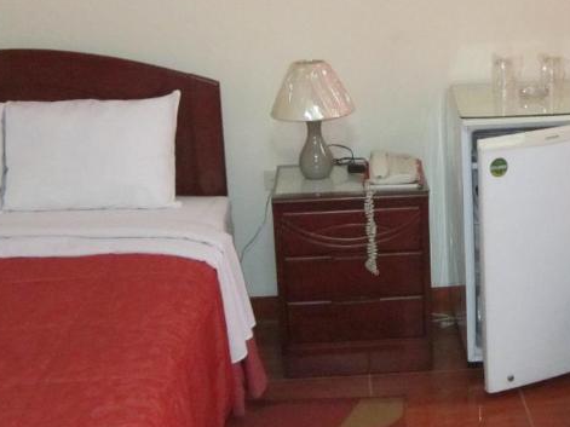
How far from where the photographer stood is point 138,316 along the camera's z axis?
98.1 inches

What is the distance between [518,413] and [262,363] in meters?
0.87

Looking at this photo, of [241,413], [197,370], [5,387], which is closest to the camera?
[5,387]

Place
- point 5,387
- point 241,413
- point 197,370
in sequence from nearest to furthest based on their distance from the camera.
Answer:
point 5,387 < point 197,370 < point 241,413

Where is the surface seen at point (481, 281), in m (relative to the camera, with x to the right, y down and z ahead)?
(0.61, 0.21, 3.00)

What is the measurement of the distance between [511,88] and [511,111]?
0.94 feet

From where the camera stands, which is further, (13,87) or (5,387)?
(13,87)

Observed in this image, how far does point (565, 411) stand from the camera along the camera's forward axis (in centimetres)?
295

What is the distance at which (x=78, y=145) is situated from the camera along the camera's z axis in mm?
3229

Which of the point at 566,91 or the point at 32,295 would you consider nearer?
the point at 32,295

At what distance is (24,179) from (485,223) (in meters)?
1.49

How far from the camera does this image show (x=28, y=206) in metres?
3.26

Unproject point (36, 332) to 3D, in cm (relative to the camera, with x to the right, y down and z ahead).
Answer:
(-59, 28, 245)

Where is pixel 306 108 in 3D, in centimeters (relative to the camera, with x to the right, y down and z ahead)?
(7, -34, 310)

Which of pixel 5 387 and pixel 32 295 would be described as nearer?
pixel 5 387

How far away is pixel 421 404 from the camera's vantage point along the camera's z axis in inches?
121

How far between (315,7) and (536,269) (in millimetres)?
1198

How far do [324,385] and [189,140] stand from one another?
953 mm

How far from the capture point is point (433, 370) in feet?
10.8

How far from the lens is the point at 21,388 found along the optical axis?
218cm

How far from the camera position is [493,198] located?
9.36 feet

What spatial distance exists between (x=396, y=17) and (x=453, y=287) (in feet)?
3.39

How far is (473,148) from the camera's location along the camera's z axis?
10.1 feet
